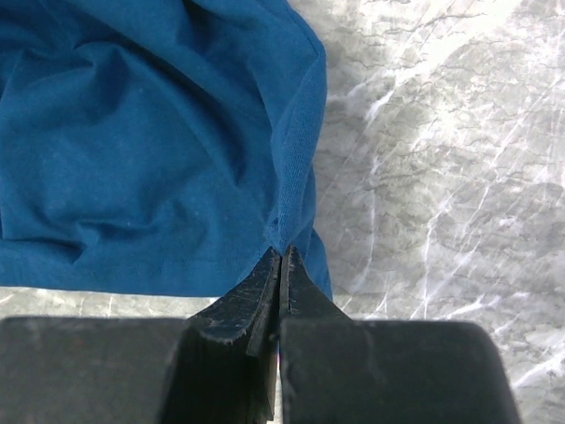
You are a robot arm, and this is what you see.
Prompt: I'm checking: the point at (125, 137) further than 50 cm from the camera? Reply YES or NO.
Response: NO

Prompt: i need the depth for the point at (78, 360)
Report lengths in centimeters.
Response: Approximately 3.2 cm

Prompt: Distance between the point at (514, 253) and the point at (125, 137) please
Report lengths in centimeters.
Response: Approximately 23.9 cm

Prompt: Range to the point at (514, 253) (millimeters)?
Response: Approximately 205 mm

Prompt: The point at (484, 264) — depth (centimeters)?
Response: Approximately 21.0 cm

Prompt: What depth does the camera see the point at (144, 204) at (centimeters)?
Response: Approximately 23.1 cm

